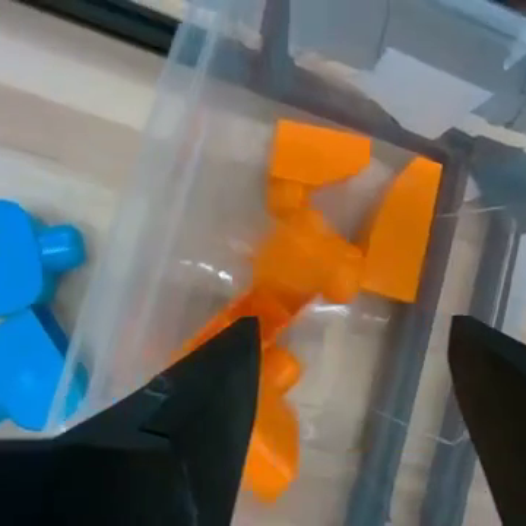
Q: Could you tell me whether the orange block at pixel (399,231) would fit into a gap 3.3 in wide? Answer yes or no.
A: Yes
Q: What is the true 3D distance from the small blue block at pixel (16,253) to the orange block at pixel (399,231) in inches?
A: 8.9 in
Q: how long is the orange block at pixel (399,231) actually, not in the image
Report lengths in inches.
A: 3.6 in
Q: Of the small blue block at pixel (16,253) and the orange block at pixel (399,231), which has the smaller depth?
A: The small blue block
